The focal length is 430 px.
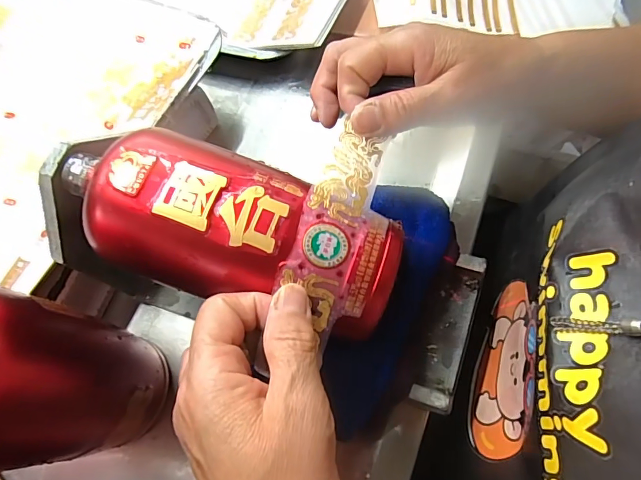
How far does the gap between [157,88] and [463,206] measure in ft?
0.863

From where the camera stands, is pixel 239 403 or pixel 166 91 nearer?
pixel 239 403

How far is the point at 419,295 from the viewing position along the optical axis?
276 mm

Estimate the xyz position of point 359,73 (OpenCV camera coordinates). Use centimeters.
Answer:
(2.2, -9.3, 23.8)

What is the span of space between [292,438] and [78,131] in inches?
12.42

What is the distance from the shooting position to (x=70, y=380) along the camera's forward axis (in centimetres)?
22.9

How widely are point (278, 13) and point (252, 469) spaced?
1.332ft

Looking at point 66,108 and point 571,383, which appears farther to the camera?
point 66,108

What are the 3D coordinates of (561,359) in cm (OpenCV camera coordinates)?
(11.6, 5.8, 20.2)

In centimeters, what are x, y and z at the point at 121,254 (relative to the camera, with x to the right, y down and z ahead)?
(-10.7, 0.8, 23.4)

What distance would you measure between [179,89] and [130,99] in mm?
56

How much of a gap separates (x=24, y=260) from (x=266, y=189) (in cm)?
19.9

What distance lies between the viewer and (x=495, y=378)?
30.9cm

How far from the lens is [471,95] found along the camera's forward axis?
0.743 feet

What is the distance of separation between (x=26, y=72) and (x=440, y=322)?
40.9cm

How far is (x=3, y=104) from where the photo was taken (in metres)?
0.375

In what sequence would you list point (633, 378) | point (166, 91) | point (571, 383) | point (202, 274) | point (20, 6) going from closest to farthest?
1. point (633, 378)
2. point (571, 383)
3. point (202, 274)
4. point (166, 91)
5. point (20, 6)

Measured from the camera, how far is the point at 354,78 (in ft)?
0.786

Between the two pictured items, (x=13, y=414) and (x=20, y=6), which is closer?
(x=13, y=414)

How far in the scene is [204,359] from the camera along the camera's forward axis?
178 mm

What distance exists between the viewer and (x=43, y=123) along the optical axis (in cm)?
36.3

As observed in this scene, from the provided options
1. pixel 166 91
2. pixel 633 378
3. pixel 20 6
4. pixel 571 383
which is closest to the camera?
pixel 633 378

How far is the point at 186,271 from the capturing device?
0.230 m
